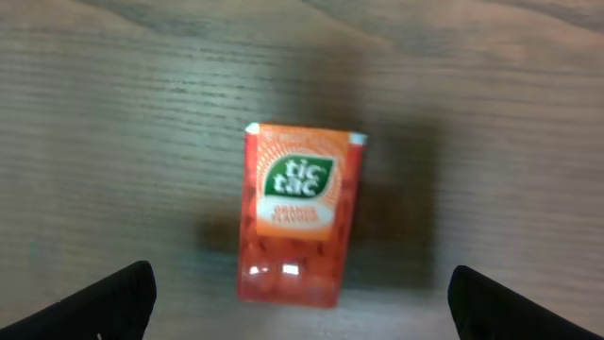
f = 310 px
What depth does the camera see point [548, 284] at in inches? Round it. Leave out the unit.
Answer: 5
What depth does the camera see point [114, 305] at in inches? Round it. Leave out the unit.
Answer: 3
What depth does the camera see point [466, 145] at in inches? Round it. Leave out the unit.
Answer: 4
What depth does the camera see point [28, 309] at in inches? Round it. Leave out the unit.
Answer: 5
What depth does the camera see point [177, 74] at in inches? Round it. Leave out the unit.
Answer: 4
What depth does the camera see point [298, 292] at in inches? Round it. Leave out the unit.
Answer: 4
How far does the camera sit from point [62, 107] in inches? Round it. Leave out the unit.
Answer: 4
